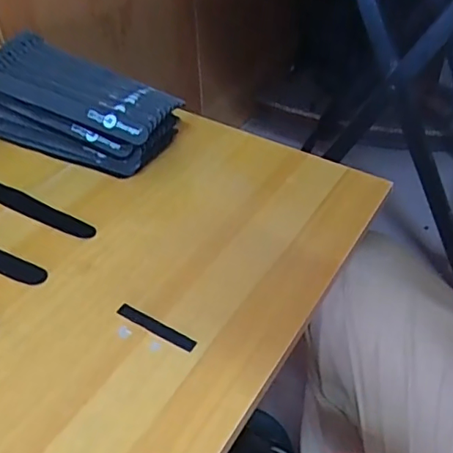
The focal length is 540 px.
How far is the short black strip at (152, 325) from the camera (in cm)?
40.9
